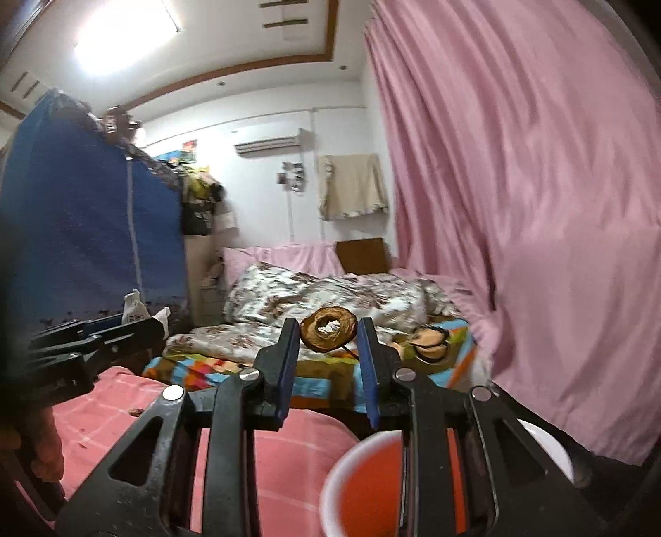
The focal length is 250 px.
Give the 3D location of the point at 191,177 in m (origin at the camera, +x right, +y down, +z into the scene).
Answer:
(-1.323, -0.842, 2.143)

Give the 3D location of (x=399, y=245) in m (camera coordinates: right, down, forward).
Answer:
(0.611, -0.145, 2.037)

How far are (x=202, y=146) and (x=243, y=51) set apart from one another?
4.468ft

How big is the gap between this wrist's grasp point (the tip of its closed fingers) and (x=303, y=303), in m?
1.235

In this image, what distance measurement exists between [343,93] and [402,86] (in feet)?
6.417

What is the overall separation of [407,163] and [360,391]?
1.443m

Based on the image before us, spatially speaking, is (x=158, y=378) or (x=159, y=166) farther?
(x=159, y=166)

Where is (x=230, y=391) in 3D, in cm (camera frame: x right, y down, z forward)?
(-3.0, 4.1, 6.8)

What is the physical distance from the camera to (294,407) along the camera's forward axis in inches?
25.25

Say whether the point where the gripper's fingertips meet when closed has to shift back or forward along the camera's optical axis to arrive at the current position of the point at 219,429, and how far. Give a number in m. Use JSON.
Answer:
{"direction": "back", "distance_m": 0.076}

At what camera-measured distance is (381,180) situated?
267.3 centimetres

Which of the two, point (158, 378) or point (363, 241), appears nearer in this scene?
point (158, 378)

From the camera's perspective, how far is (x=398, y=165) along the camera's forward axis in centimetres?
175.3

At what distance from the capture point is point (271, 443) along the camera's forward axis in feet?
0.847

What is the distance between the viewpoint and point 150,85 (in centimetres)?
221.8

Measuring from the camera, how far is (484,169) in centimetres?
76.1

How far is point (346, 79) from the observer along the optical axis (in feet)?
9.353

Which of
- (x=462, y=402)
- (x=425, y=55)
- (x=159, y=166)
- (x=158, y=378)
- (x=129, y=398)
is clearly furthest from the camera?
(x=159, y=166)

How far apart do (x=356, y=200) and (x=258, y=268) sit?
155.5 cm

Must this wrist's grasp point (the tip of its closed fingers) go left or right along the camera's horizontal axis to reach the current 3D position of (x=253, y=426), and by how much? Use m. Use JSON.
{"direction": "left", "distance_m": 0.023}

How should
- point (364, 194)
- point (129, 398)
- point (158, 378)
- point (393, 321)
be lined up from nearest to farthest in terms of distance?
point (129, 398) < point (158, 378) < point (393, 321) < point (364, 194)

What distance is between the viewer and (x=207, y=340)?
0.894m

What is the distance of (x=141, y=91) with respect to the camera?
7.389 feet

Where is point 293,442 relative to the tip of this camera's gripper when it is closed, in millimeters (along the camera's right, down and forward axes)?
(-43, 197, 138)

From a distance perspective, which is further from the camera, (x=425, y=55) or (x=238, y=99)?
(x=238, y=99)

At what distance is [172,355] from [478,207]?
1.486 metres

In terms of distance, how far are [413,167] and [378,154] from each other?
1309 millimetres
